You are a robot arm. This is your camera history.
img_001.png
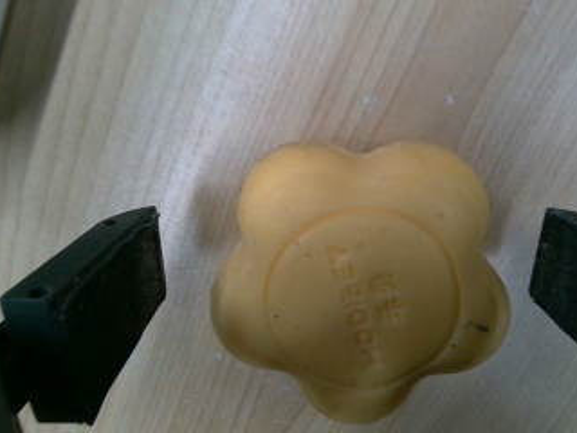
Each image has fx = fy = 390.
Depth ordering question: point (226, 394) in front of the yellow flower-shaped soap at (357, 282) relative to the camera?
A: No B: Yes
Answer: A
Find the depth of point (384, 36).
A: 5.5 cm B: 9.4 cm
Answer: B
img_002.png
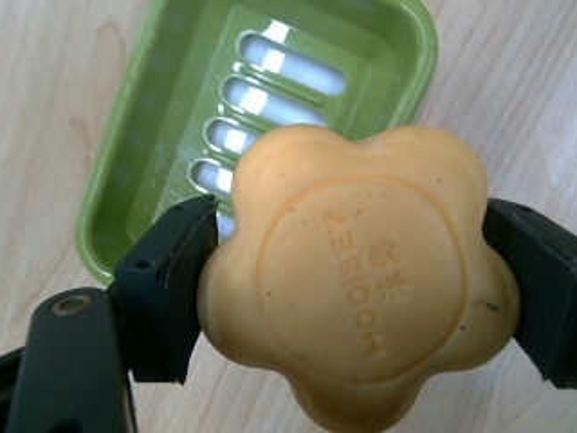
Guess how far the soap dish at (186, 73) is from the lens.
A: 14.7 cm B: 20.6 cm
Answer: A
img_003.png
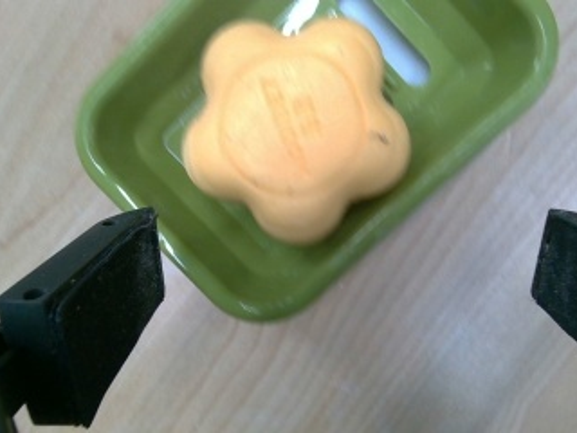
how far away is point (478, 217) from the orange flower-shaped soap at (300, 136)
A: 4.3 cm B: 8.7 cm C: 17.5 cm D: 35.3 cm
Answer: B
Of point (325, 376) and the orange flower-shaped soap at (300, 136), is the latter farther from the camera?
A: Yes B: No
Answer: B
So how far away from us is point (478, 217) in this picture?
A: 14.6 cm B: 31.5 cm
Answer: A
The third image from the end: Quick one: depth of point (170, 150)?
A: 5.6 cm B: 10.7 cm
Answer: B
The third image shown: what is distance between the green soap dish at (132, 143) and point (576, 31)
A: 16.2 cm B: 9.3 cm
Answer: A
